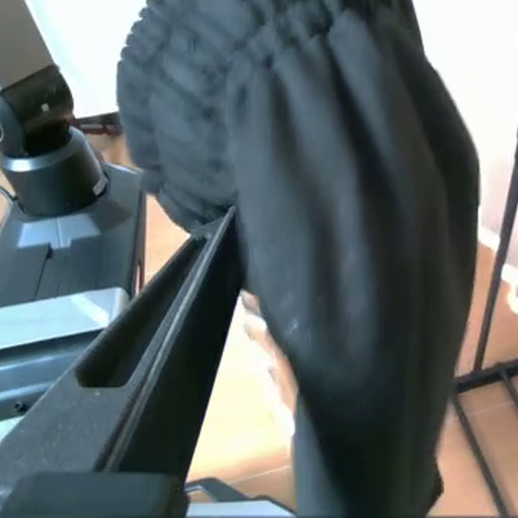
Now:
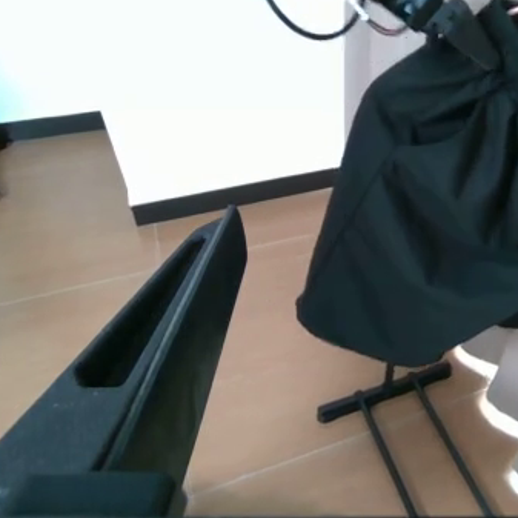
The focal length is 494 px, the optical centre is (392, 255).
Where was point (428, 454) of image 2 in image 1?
[513, 444]
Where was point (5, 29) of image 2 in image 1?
[125, 26]
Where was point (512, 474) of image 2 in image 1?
out of view
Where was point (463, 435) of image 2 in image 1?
out of view
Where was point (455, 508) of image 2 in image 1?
out of view
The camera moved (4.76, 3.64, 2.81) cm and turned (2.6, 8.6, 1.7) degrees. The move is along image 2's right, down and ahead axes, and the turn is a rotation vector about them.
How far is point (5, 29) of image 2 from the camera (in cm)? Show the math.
In image 1: (125, 26)
Lens distortion: too large to triangulate
Depth by eye ~ 187.9 cm
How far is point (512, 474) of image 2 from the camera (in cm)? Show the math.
In image 1: out of view, so can't triangulate
Depth by eye ~ 131.0 cm
